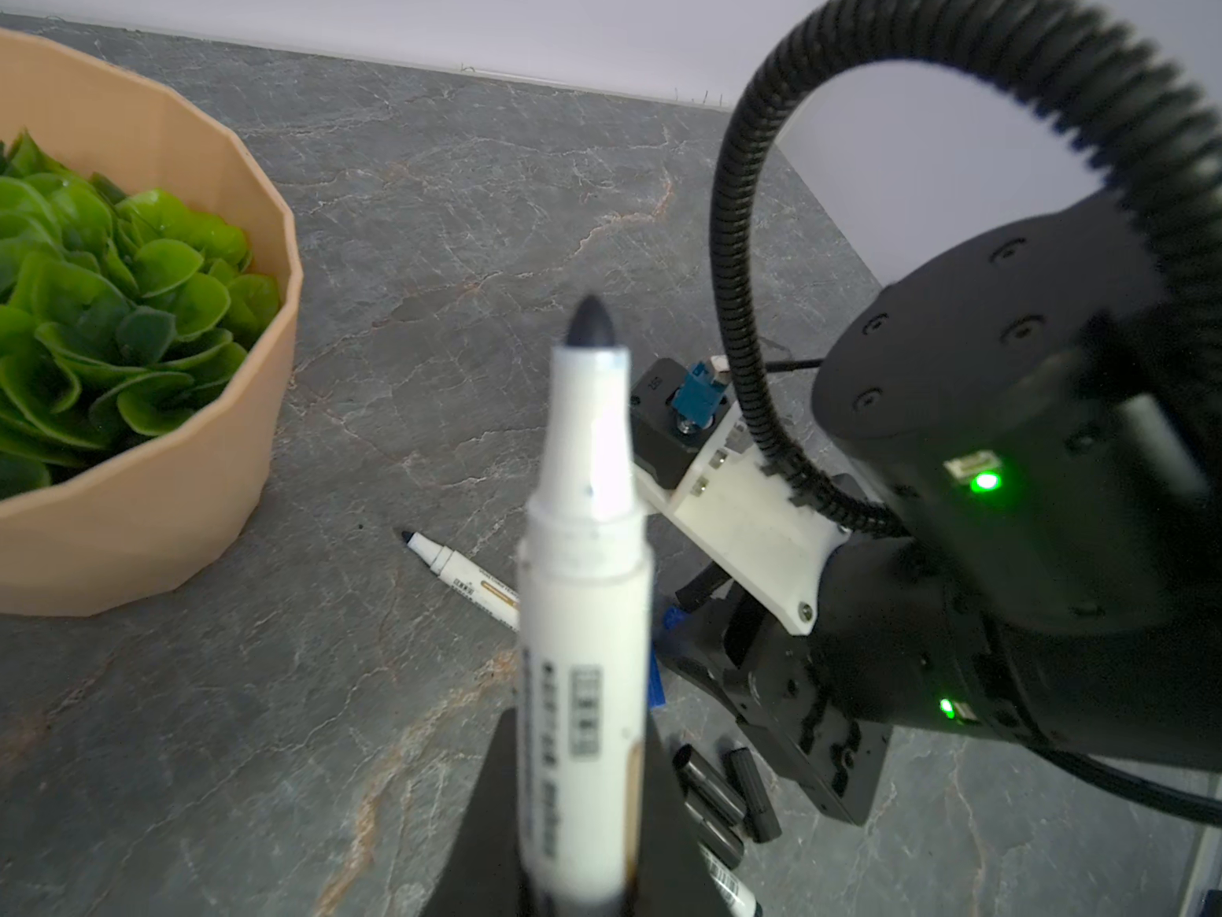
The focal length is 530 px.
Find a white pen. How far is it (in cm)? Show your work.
Location: (581, 685)
Edges: (520, 606), (650, 607)
Apparent span = sqrt((650 - 520)^2 + (607 - 606)^2) = 130 px
Physical span: about 1.2 cm
Distance from the camera = focal length * physical span / apparent span = 530 * 1.2 / 130 = 4.9 cm
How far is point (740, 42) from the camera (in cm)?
58.9
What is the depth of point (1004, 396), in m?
0.08
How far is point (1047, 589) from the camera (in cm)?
9.8
